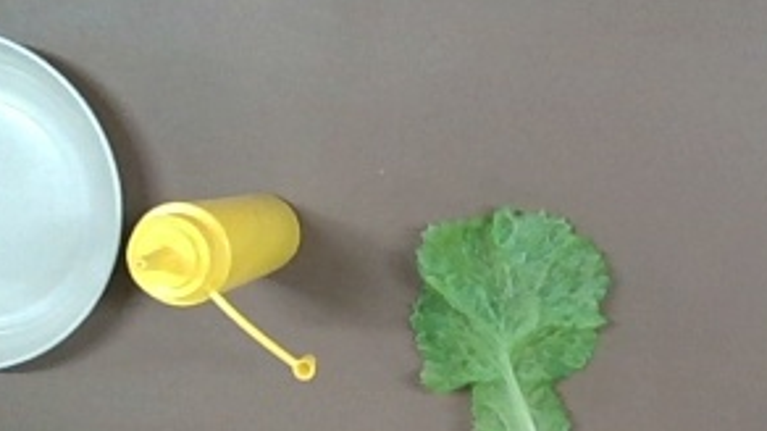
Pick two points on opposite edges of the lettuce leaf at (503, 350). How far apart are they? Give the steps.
Physical size ≈ 10.3 cm
Edge pixels: (416, 338), (588, 363)
Apparent size = √((588 − 416)² + (363 − 338)²) = 174 px
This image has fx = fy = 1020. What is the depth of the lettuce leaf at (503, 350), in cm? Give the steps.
Depth = focal length × physical size ÷ apparent size = 1020 × 10.3 ÷ 174 = 60.4 cm
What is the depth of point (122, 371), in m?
0.62
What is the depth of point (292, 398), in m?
0.62
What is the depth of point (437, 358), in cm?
60.2
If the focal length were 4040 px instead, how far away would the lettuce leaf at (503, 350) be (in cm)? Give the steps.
Depth = focal length × physical size ÷ apparent size = 4040 × 10.3 ÷ 174 = 239.1 cm
